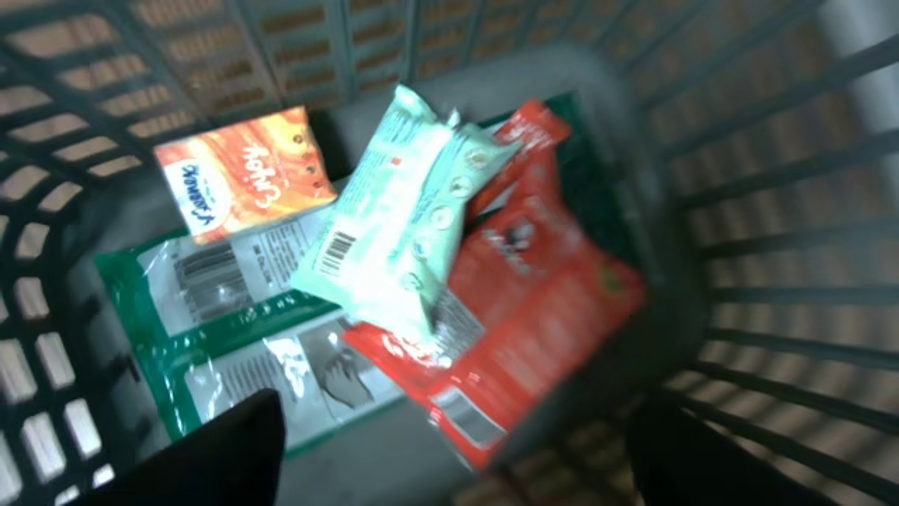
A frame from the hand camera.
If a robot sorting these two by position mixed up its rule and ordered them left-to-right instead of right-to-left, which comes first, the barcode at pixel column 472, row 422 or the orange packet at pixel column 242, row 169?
The orange packet
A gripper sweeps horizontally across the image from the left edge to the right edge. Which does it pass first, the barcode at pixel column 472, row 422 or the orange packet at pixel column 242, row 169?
The orange packet
